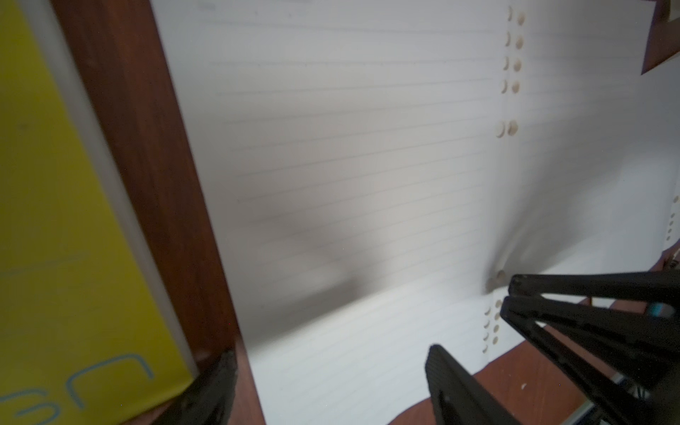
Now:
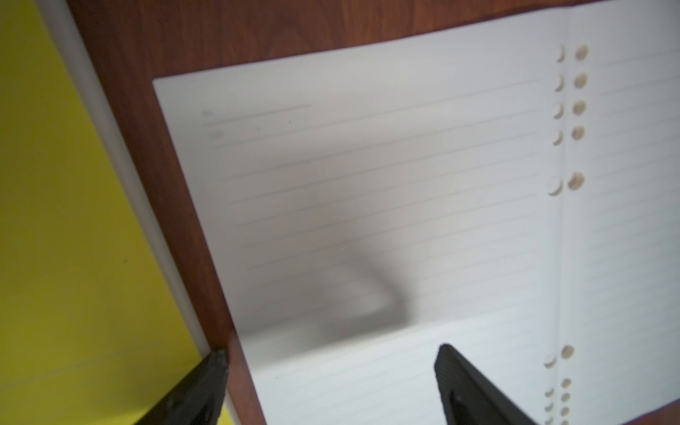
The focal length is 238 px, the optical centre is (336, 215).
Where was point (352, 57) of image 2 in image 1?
out of view
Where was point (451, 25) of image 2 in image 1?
out of view
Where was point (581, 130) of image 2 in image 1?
[518, 83]
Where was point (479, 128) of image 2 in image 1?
[450, 65]
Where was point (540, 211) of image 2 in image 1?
[489, 151]
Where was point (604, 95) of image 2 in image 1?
[533, 57]
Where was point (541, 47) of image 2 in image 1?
out of view
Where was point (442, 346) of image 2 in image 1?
on the gripper
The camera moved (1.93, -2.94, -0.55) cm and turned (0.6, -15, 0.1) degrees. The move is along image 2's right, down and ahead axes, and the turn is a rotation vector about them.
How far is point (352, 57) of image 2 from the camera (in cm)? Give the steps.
Match in image 1: out of view, so can't triangulate
Depth ≈ 8.4 cm
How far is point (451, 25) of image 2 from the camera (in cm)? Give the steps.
Match in image 1: out of view, so can't triangulate
Depth ≈ 8.7 cm
